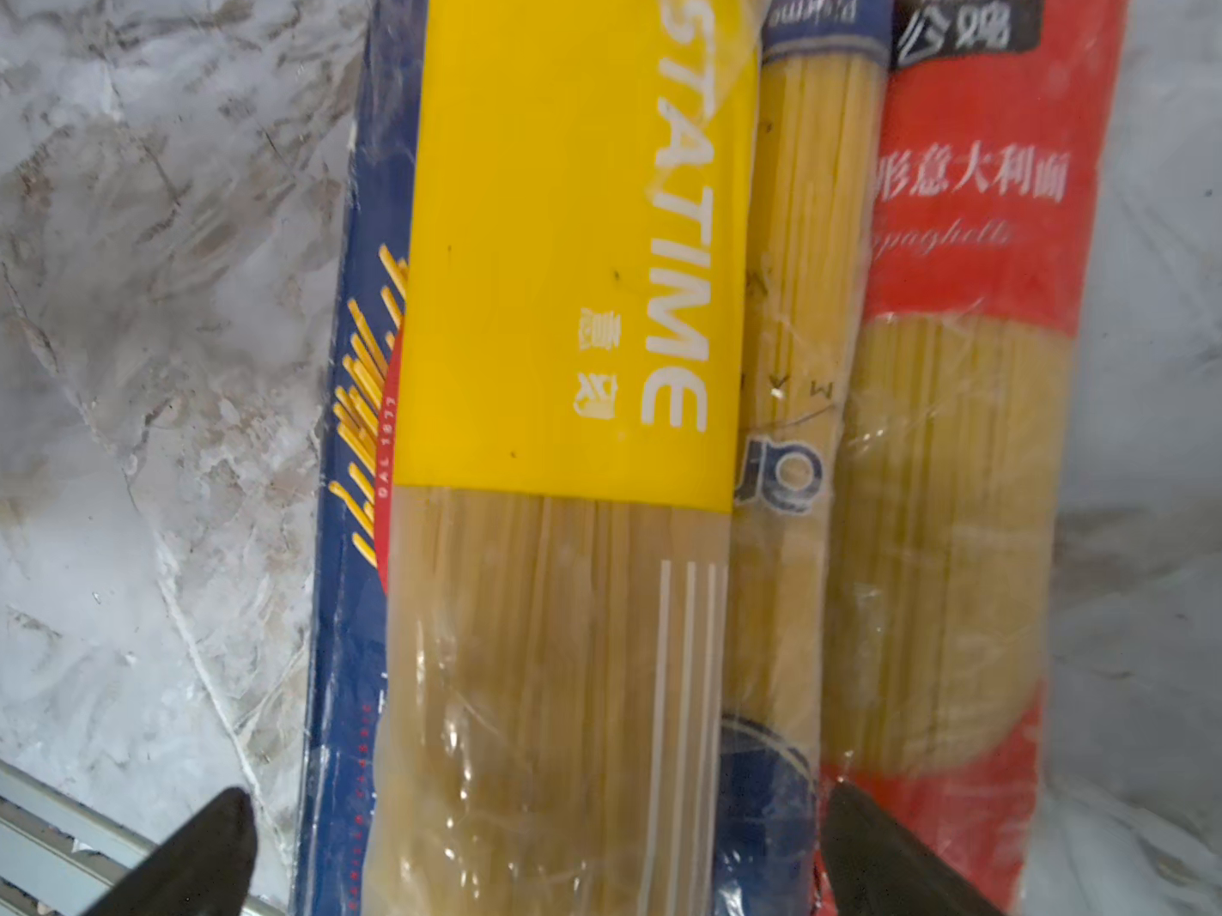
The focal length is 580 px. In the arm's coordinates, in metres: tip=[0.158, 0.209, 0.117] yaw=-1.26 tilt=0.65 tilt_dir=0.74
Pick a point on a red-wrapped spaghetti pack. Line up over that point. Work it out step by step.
Red-wrapped spaghetti pack: at (1008, 50)
Where the gripper would land: (564, 771)
Error right in the image ≈ 0.106 m
Error up in the image ≈ 0.159 m
Image right, in the arm's axes = (cos(yaw), sin(yaw)) = (cos(-1.26), sin(-1.26)) = (0.306, -0.952)
Image up, in the arm's axes = (-sin(yaw), cos(yaw)) = (0.952, 0.306)
Move = error right × image right + error up × image up = 0.106 × (0.306, -0.952) + 0.159 × (0.952, 0.306) = (0.184, -0.052) m
Goal = tip + move = (0.158, 0.209) + (0.184, -0.052) = (0.342, 0.157) m
Distance to move = √(0.184² + (-0.052)²) = 0.191 m
Lined up before moving (within 0.02 m)? 0.191 ≥ 0.02, so no
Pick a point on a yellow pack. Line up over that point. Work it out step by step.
Yellow pack: at (584, 160)
Where the gripper would land: (564, 771)
Error right in the image ≈ 0.005 m
Error up in the image ≈ 0.119 m
Image right, in the arm's axes = (cos(yaw), sin(yaw)) = (cos(-1.26), sin(-1.26)) = (0.306, -0.952)
Image up, in the arm's axes = (-sin(yaw), cos(yaw)) = (0.952, 0.306)
Move = error right × image right + error up × image up = 0.005 × (0.306, -0.952) + 0.119 × (0.952, 0.306) = (0.115, 0.032) m
Goal = tip + move = (0.158, 0.209) + (0.115, 0.032) = (0.273, 0.241) m
Distance to move = √(0.115² + 0.032²) = 0.119 m
Lined up before moving (within 0.02 m)? 0.119 ≥ 0.02, so no
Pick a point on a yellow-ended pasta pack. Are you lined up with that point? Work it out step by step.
Yellow-ended pasta pack: at (562, 397)
Where the gripper would land: (564, 771)
Error right in the image ≈ 0.000 m
Error up in the image ≈ 0.071 m
Image right, in the arm's axes = (cos(yaw), sin(yaw)) = (cos(-1.26), sin(-1.26)) = (0.306, -0.952)
Image up, in the arm's axes = (-sin(yaw), cos(yaw)) = (0.952, 0.306)
Move = error right × image right + error up × image up = 0.000 × (0.306, -0.952) + 0.071 × (0.952, 0.306) = (0.068, 0.022) m
Goal = tip + move = (0.158, 0.209) + (0.068, 0.022) = (0.226, 0.231) m
Distance to move = √(0.068² + 0.022²) = 0.071 m
Lined up (within 0.02 m)? 0.071 ≥ 0.02, so no
